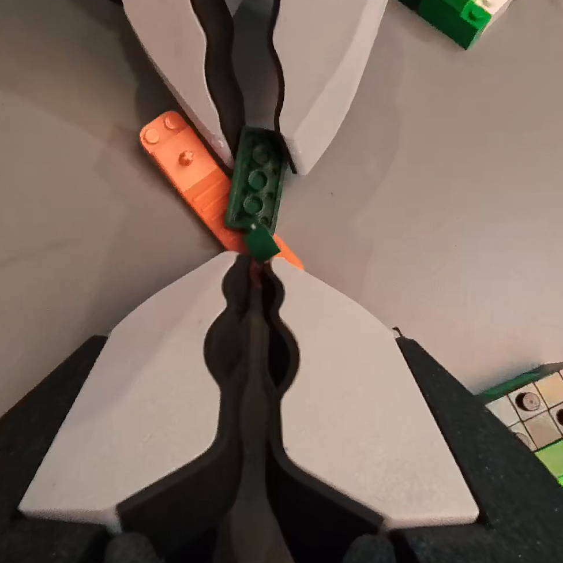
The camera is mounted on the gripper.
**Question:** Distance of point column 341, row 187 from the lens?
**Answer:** About 16.3 cm.

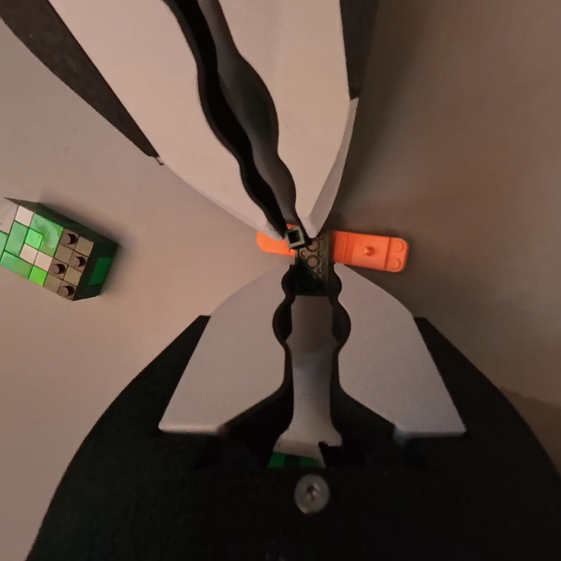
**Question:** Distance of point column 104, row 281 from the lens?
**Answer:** About 17.1 cm.

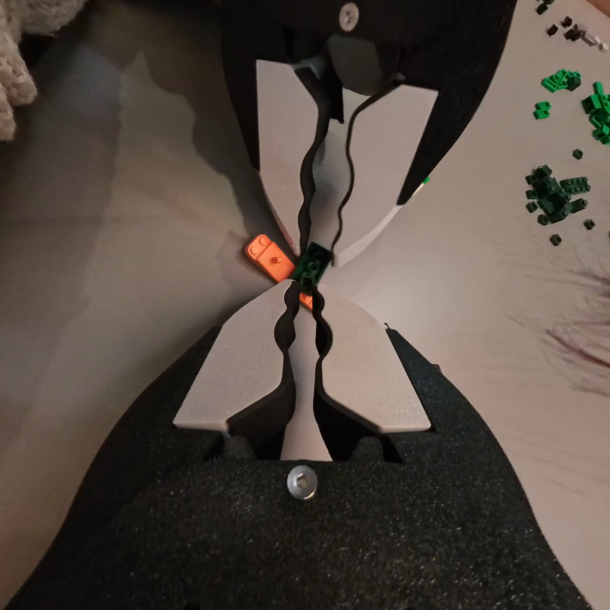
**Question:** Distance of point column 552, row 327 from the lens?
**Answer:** About 21.4 cm.

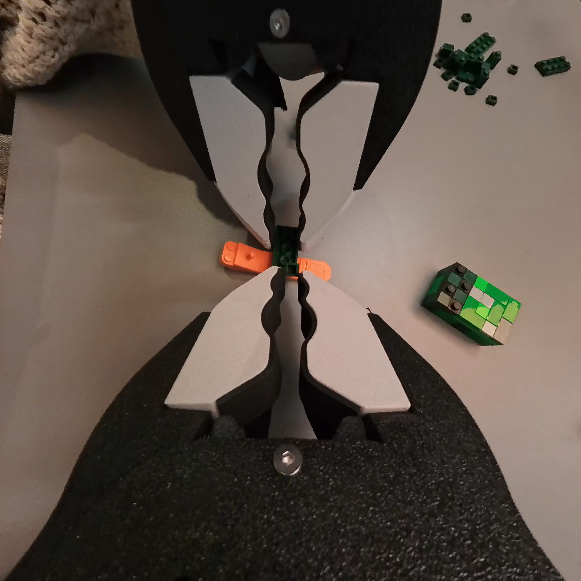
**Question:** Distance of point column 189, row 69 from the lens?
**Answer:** About 8.6 cm.

